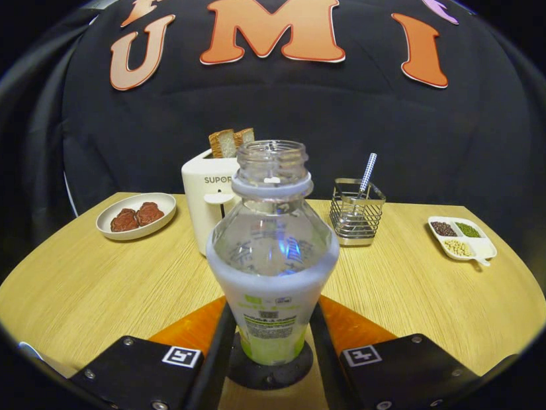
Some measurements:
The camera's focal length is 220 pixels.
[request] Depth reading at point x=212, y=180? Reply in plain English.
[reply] Approximately 23.9 cm.
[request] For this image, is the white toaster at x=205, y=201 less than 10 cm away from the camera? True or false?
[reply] False
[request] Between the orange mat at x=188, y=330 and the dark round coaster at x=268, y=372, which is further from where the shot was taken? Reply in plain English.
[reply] The dark round coaster sits farther back.
